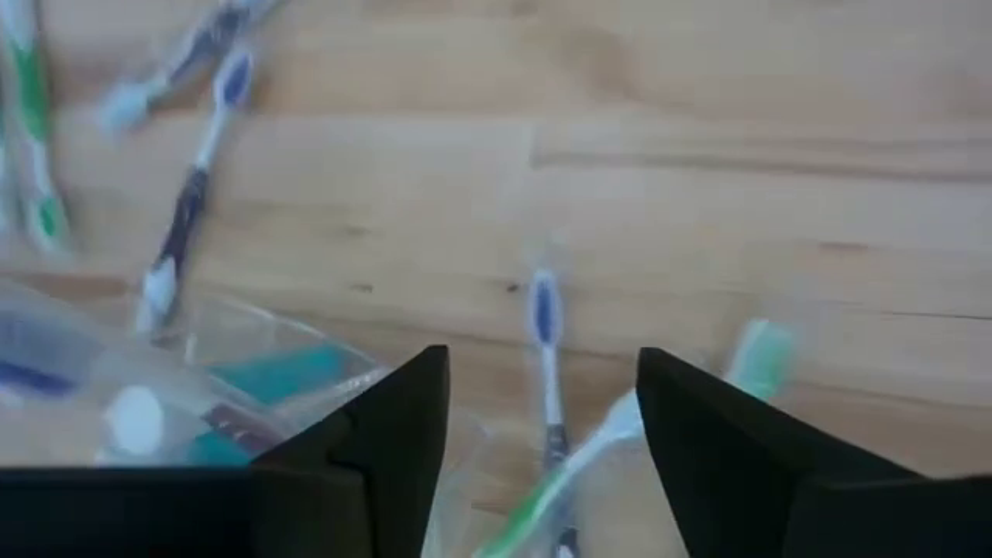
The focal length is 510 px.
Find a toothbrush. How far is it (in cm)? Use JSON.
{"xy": [236, 75], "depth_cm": 24.3}
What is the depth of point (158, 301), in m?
0.272
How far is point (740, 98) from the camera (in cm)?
18.9
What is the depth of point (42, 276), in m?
0.305
